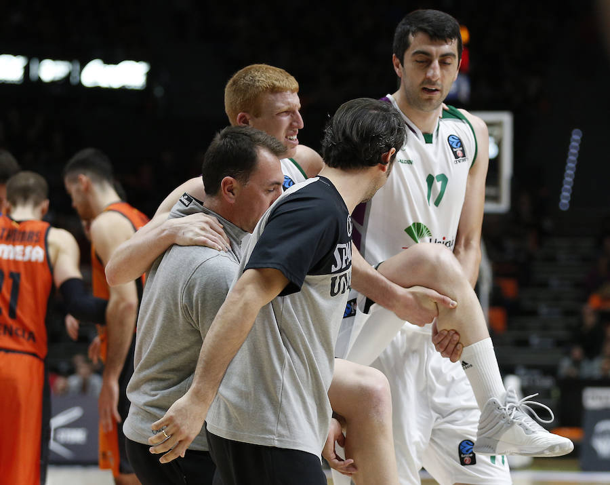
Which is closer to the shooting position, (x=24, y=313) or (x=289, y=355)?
(x=289, y=355)

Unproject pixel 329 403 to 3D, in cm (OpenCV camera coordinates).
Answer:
(8, 53, 552)

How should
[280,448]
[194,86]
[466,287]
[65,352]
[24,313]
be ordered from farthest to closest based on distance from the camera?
1. [194,86]
2. [65,352]
3. [24,313]
4. [466,287]
5. [280,448]

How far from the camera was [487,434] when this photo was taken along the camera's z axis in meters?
6.83

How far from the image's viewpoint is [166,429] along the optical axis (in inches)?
193

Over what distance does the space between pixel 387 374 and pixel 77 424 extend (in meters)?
10.8

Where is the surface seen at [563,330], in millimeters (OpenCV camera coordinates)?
(4699, 1601, 30250)

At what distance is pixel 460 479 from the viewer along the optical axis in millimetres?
7738

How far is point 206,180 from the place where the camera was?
5.94 meters

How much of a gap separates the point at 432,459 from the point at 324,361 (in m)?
2.84

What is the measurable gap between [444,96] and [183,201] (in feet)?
6.42

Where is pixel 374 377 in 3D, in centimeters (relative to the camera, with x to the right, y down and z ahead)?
(26, 50, 621)

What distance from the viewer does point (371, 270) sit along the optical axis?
23.6 ft

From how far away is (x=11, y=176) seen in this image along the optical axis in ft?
36.7

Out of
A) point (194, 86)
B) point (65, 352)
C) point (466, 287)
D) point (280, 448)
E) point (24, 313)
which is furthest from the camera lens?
point (194, 86)

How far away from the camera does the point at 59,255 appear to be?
403 inches

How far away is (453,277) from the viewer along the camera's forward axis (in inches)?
276

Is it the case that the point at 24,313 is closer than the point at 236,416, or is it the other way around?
the point at 236,416

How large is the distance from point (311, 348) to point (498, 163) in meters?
14.6

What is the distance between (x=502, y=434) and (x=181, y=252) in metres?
1.67

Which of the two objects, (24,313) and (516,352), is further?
(516,352)

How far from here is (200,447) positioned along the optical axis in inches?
245

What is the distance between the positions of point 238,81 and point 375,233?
1.04m
